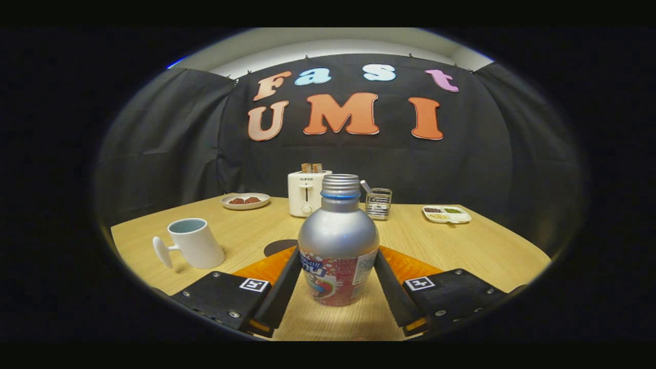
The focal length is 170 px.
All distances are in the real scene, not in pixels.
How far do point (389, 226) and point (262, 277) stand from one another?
43.4 centimetres

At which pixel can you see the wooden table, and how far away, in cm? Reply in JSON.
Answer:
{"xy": [462, 245], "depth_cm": 30.6}

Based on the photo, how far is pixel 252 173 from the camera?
990mm

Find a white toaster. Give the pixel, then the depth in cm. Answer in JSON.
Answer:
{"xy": [306, 192], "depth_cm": 55.3}

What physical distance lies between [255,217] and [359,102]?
2.541ft

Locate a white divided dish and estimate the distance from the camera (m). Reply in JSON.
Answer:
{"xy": [447, 214], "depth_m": 0.503}

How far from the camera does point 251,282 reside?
7.7 cm

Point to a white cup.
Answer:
(193,245)

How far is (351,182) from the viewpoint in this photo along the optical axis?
0.415 ft

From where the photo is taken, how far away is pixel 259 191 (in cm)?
100.3

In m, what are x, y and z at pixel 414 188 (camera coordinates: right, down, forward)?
(0.408, -0.017, 0.772)

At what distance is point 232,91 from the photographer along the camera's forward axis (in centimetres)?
89.6

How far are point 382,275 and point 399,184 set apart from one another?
2.436ft

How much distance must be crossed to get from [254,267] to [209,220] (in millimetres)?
503

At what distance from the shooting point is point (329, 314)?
15.2cm

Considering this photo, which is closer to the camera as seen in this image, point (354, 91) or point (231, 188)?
point (354, 91)

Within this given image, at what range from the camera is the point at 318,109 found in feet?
2.633

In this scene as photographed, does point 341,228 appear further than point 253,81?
No

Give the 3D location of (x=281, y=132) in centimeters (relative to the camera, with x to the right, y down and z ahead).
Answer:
(-30.1, -38.7, 88.3)

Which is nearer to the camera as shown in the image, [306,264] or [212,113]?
[306,264]

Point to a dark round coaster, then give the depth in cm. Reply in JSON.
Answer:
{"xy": [277, 247], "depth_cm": 35.4}

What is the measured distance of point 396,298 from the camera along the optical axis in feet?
0.252

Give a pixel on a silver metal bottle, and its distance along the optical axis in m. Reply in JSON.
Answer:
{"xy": [338, 240], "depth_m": 0.117}
